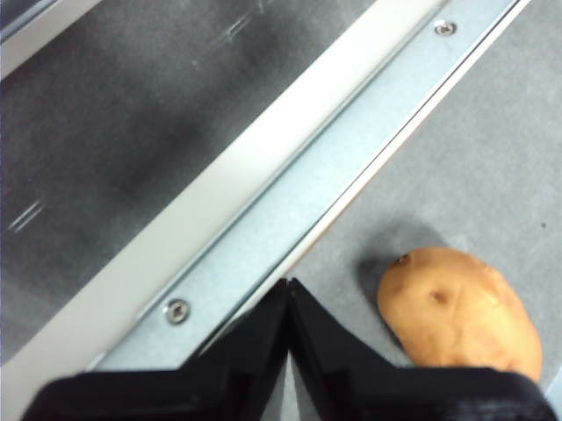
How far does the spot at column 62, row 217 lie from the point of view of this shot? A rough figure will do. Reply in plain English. Roughly 20 cm.
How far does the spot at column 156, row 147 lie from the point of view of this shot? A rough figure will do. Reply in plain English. Roughly 21 cm.
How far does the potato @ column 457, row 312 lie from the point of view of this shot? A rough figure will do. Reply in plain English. Roughly 19 cm.
